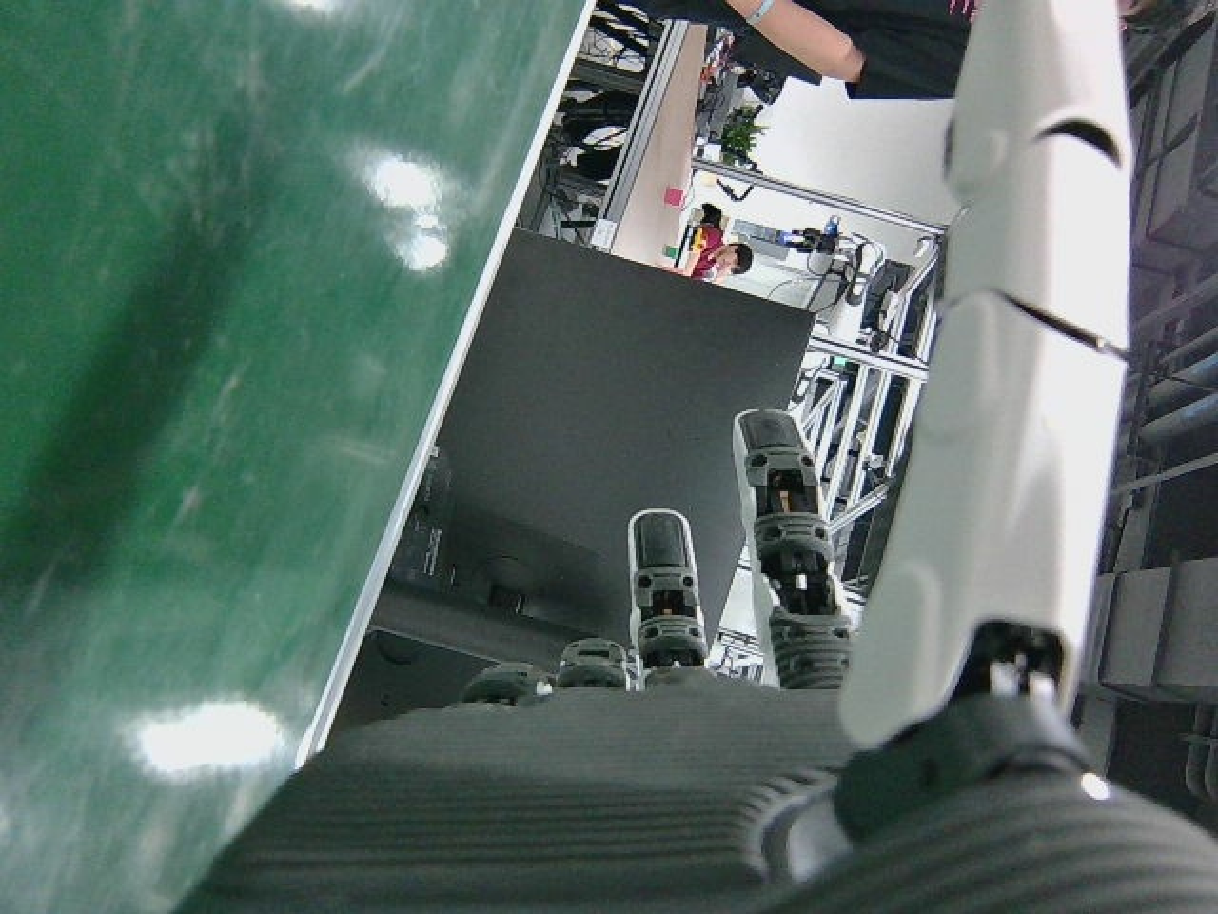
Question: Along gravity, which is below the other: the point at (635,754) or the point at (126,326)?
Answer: the point at (126,326)

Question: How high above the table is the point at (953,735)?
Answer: 9.6 centimeters

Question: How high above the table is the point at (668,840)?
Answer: 7.8 centimeters

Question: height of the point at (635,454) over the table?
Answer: 5.5 centimeters

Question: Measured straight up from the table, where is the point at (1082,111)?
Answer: 9.3 centimeters

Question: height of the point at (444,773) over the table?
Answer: 5.8 centimeters

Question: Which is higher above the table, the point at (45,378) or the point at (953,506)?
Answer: the point at (953,506)

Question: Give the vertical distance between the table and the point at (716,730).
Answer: 8.1 centimeters

